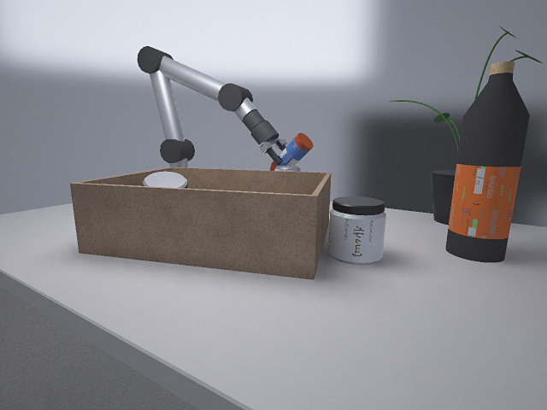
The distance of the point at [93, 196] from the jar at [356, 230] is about 16.5 inches.
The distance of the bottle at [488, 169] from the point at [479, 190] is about 1.4 inches.
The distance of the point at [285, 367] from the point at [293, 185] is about 19.1 inches.
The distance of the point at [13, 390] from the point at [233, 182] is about 58.8 inches.
